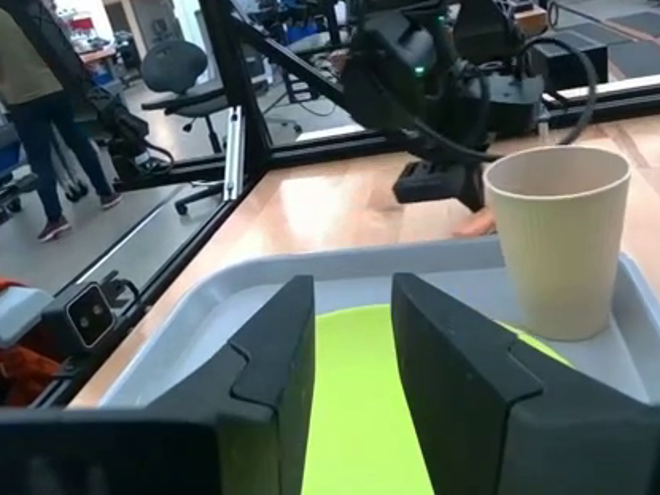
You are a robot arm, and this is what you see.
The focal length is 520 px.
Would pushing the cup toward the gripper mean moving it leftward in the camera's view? Yes.
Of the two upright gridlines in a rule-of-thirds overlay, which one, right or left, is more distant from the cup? Left.
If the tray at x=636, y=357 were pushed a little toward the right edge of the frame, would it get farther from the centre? Yes.
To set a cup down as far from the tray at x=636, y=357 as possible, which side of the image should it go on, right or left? Left.
